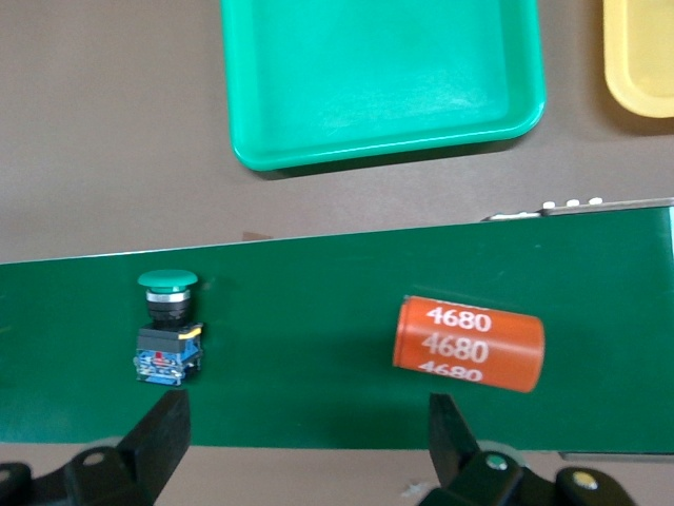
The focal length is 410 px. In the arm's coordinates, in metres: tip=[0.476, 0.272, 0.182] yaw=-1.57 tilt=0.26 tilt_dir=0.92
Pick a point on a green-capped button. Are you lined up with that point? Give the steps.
Green-capped button: at (162, 281)
Going straight down, the gripper lands at: (357, 347)
Error right in the picture ≈ -0.138 m
Error up in the picture ≈ 0.047 m
Picture right, in the arm's axes = (cos(yaw), sin(yaw)) = (cos(-1.57), sin(-1.57)) = (0.001, -1.000)
Picture up, in the arm's axes = (-sin(yaw), cos(yaw)) = (1.000, 0.001)
Move = error right × picture right + error up × picture up = -0.138 × (0.001, -1.000) + 0.047 × (1.000, 0.001) = (0.047, 0.138) m
Goal = tip + move = (0.476, 0.272) + (0.047, 0.138) = (0.523, 0.410) m
Length of the move = √(0.047² + 0.138²) = 0.146 m
Lined up (within 0.02 m)? 0.146 ≥ 0.02, so no
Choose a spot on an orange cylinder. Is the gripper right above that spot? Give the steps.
Orange cylinder: at (478, 345)
Going straight down, the gripper lands at: (357, 347)
Error right in the picture ≈ 0.072 m
Error up in the picture ≈ 0.014 m
Picture right, in the arm's axes = (cos(yaw), sin(yaw)) = (cos(-1.57), sin(-1.57)) = (0.001, -1.000)
Picture up, in the arm's axes = (-sin(yaw), cos(yaw)) = (1.000, 0.001)
Move = error right × picture right + error up × picture up = 0.072 × (0.001, -1.000) + 0.014 × (1.000, 0.001) = (0.014, -0.072) m
Goal = tip + move = (0.476, 0.272) + (0.014, -0.072) = (0.490, 0.200) m
Length of the move = √(0.014² + (-0.072)²) = 0.073 m
Lined up (within 0.02 m)? 0.073 ≥ 0.02, so no
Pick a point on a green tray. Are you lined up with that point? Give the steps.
Green tray: at (340, 79)
Going straight down, the gripper lands at: (357, 347)
Error right in the picture ≈ -0.022 m
Error up in the picture ≈ 0.220 m
Picture right, in the arm's axes = (cos(yaw), sin(yaw)) = (cos(-1.57), sin(-1.57)) = (0.001, -1.000)
Picture up, in the arm's axes = (-sin(yaw), cos(yaw)) = (1.000, 0.001)
Move = error right × picture right + error up × picture up = -0.022 × (0.001, -1.000) + 0.220 × (1.000, 0.001) = (0.220, 0.022) m
Goal = tip + move = (0.476, 0.272) + (0.220, 0.022) = (0.696, 0.294) m
Length of the move = √(0.220² + 0.022²) = 0.221 m
Lined up (within 0.02 m)? 0.221 ≥ 0.02, so no
